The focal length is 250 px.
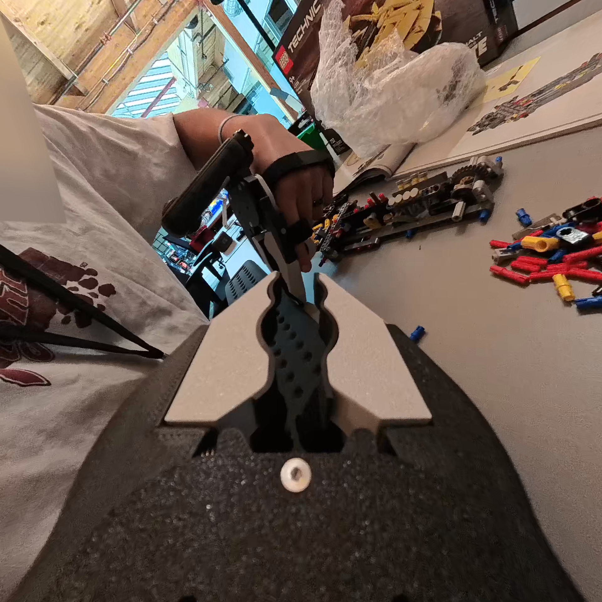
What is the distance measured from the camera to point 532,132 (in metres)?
0.22

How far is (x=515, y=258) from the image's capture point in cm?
16.6

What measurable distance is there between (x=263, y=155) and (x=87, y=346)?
0.814ft

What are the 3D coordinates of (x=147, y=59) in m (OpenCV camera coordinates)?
(-2.447, -3.839, 4.019)

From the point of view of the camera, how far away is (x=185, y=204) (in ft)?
0.77

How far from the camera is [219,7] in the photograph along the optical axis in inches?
162.10

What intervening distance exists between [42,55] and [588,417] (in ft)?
18.49

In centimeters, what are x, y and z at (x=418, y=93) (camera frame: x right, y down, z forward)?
(13.9, -24.5, 29.8)

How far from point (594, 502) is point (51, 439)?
270 millimetres

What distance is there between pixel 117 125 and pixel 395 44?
0.41m

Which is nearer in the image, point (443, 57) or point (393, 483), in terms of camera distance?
point (393, 483)

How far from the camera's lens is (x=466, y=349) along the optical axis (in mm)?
153

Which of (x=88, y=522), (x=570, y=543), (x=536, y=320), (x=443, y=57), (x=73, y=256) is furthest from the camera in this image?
(x=443, y=57)

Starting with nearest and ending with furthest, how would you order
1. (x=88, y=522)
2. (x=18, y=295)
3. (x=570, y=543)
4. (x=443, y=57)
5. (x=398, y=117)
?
(x=88, y=522) → (x=570, y=543) → (x=18, y=295) → (x=443, y=57) → (x=398, y=117)

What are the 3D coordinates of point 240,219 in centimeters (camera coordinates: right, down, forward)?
(-7.5, -10.0, 31.2)

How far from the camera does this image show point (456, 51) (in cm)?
27.3

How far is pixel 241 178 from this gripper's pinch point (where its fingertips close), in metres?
0.16

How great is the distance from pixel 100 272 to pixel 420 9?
55.9cm

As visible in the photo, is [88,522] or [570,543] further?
[570,543]

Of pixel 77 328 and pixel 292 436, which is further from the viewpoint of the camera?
pixel 77 328

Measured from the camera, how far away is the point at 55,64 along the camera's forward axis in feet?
10.33

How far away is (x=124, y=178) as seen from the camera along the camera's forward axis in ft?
1.19

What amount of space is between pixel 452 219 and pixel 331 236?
0.15m

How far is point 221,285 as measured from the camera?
177.9 centimetres

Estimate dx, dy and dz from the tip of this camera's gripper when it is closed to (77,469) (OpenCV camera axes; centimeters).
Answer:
(-14.1, 12.2, 0.7)

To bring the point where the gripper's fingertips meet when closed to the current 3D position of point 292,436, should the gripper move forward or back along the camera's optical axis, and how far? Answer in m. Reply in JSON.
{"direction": "forward", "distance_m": 0.027}

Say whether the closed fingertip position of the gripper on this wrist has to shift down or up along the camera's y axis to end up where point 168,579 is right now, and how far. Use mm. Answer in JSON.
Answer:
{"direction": "down", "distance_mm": 57}
